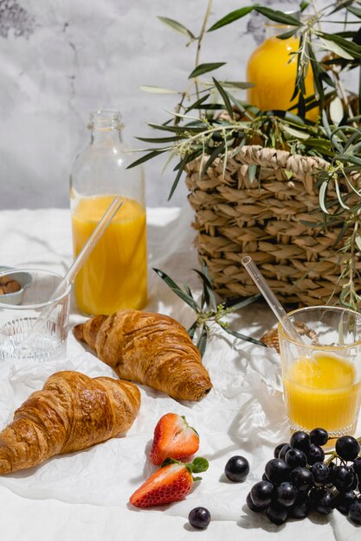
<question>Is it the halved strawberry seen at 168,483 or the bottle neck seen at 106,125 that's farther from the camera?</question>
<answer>The bottle neck.</answer>
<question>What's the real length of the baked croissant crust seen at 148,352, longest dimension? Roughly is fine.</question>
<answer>Approx. 5 inches.</answer>
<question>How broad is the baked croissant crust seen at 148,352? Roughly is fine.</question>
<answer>Approx. 3 inches.</answer>
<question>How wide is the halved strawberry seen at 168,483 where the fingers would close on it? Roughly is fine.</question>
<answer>Approx. 1 inch.</answer>
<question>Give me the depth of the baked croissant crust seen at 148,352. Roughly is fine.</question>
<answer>Approx. 47 inches.</answer>
